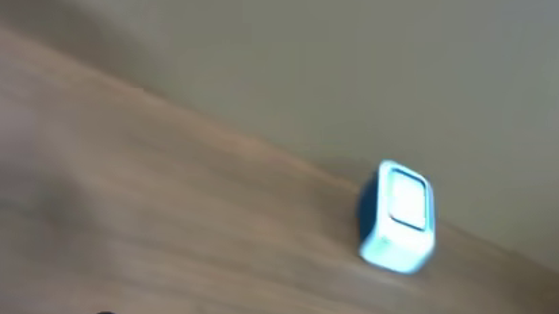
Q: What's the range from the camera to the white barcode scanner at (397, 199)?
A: It's about 0.578 metres away.
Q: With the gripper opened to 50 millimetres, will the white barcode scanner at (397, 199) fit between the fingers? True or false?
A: False
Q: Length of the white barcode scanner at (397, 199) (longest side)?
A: It's 0.145 metres long.
